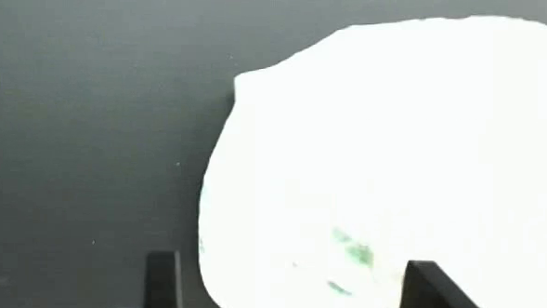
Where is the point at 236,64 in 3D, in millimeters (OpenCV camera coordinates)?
(-20, -47, 366)

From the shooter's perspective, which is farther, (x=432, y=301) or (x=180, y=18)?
(x=180, y=18)

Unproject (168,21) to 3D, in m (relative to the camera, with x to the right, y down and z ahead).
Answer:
(-0.055, -0.069, 0.360)

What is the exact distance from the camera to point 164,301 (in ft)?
0.44

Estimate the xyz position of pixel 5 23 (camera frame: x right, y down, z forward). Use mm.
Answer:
(-144, -70, 356)

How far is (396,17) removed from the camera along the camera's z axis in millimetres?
365

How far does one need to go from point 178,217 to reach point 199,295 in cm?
4.9

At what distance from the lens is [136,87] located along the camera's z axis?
36.6 centimetres

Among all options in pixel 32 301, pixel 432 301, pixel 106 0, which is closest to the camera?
pixel 432 301

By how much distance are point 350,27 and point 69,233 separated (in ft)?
0.62

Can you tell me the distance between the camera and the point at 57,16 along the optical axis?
357 millimetres

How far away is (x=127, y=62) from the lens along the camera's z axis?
363 millimetres

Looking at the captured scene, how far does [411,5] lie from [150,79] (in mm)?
137

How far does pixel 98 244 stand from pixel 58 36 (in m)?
0.12

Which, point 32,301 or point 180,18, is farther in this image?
point 32,301

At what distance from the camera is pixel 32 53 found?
1.180 ft

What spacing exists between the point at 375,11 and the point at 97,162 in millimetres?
166

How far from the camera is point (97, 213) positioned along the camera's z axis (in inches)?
14.89

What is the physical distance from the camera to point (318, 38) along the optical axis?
36.5 centimetres

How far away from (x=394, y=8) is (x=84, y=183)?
18.7cm

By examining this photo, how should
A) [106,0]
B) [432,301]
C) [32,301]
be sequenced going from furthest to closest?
[32,301], [106,0], [432,301]

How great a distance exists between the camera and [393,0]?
0.36 meters
